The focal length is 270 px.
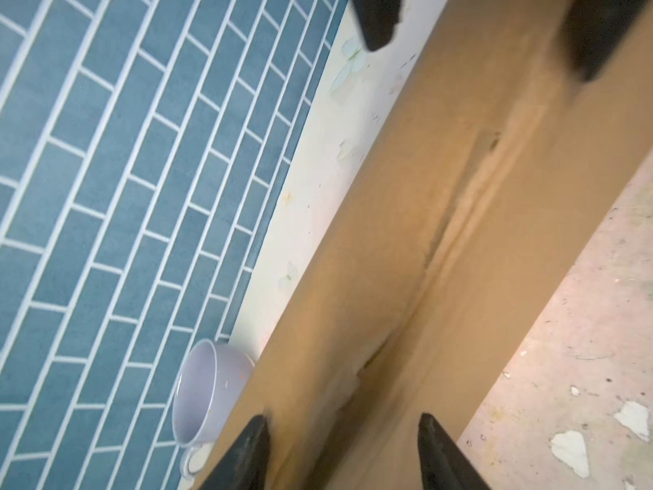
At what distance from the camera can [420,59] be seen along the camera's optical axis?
0.094 meters

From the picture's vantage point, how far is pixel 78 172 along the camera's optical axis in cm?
38.6

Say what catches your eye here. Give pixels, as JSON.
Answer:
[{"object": "lilac cup", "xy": [205, 390]}, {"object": "creased cardboard", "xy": [447, 254]}]

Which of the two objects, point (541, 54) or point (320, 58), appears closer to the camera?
point (541, 54)

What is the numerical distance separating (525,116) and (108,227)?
0.492 meters

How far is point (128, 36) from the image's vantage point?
412 millimetres

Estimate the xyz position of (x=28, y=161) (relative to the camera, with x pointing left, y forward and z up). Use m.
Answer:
(0.356, 0.359, 0.093)

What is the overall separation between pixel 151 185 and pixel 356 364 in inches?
18.34

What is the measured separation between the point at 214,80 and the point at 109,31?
0.430 ft

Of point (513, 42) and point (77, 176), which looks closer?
point (513, 42)

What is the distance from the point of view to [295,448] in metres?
0.077

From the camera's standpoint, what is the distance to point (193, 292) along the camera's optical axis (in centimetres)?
48.4

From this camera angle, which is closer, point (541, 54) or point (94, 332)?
point (541, 54)

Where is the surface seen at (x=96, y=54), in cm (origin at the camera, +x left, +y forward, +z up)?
(29.5, 39.3, 22.9)

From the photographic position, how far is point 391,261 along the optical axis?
76 mm

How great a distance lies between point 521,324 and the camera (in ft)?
0.524

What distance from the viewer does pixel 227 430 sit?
4.02 inches

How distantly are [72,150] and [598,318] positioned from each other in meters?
0.563
